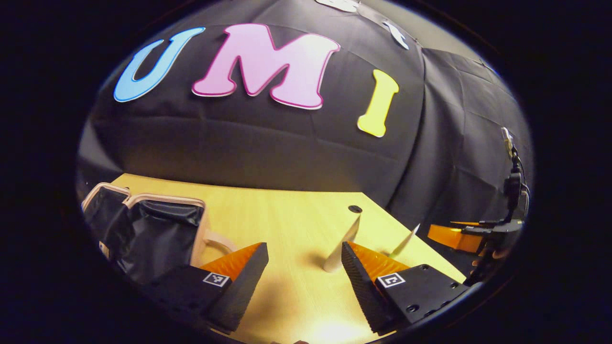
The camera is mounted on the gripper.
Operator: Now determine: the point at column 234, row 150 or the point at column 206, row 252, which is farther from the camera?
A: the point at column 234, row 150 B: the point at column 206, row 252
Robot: A
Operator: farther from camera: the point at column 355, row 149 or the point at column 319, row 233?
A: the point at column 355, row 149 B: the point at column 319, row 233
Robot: A
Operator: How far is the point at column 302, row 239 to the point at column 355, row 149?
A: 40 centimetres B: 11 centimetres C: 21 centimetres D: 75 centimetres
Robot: A
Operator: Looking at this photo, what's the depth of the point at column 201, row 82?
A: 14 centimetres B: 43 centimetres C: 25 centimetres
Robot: C
